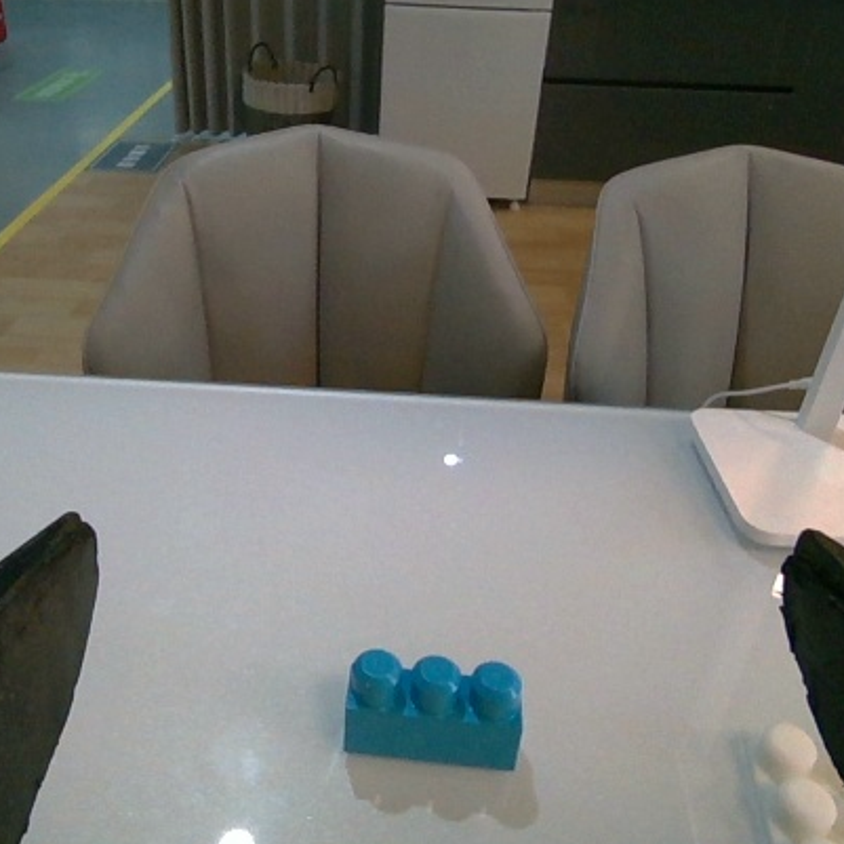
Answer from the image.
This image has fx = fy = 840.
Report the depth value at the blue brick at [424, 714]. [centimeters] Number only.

44.7

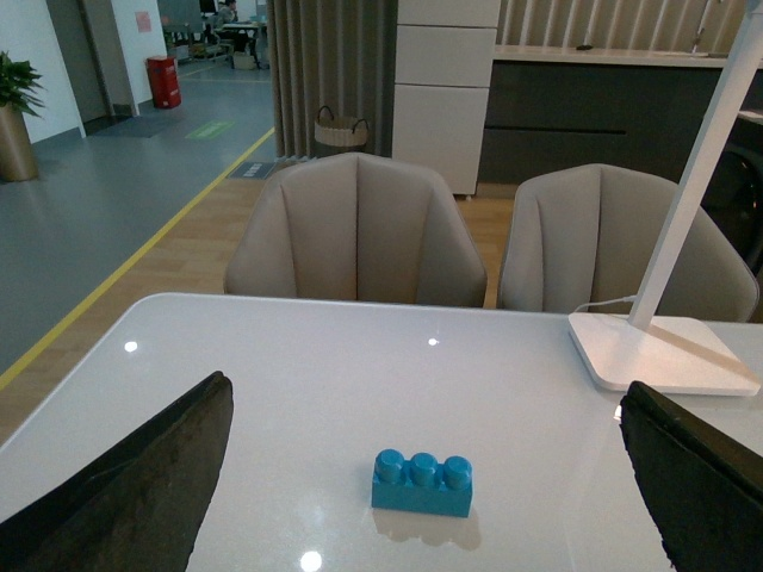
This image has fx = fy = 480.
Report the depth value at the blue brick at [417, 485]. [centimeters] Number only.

44.6

